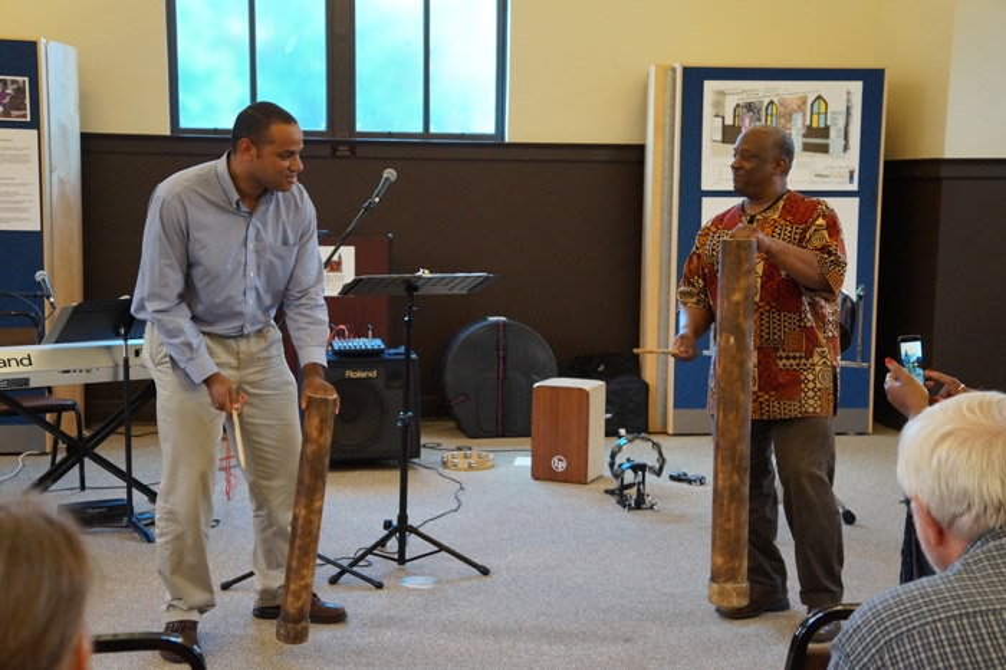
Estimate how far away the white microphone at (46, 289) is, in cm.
453.1
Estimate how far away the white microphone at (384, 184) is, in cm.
396.7
